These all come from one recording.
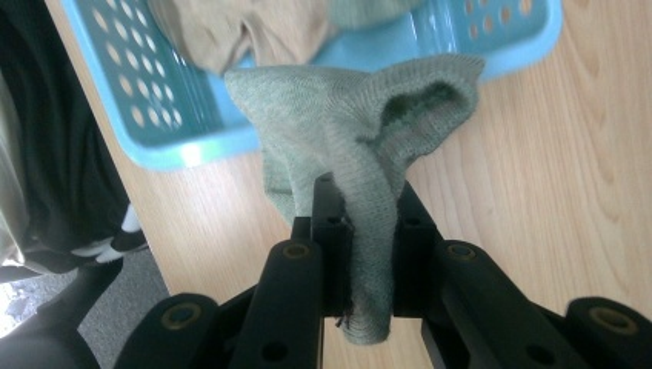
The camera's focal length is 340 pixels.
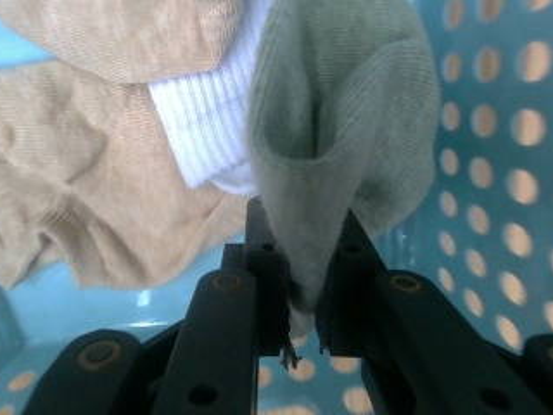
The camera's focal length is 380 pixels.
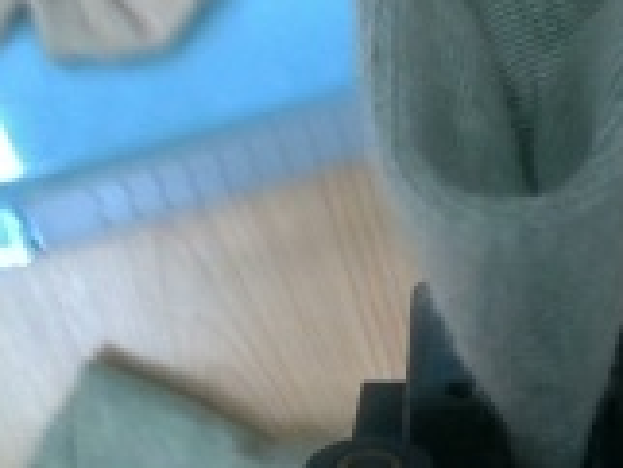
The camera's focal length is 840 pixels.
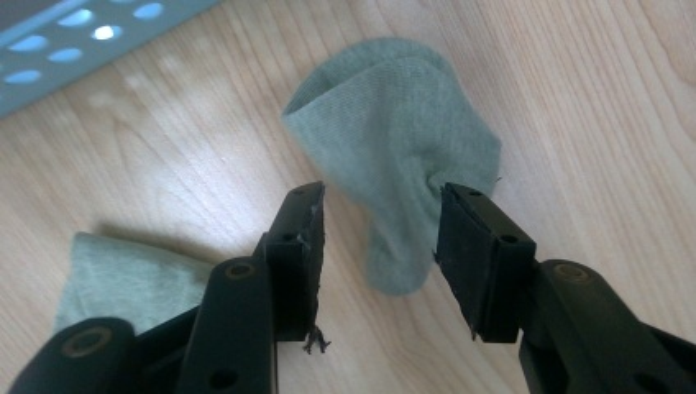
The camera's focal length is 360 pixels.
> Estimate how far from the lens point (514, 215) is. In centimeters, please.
15.9 centimeters
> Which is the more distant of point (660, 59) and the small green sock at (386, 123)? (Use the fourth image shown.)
point (660, 59)
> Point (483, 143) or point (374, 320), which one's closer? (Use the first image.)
point (374, 320)
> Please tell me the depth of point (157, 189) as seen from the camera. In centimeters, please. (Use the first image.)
23.3 centimeters
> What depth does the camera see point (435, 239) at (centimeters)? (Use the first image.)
7.9 centimeters
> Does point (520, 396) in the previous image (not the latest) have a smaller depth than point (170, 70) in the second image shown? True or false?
true
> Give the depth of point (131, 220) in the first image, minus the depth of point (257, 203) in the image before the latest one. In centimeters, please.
4.7 centimeters
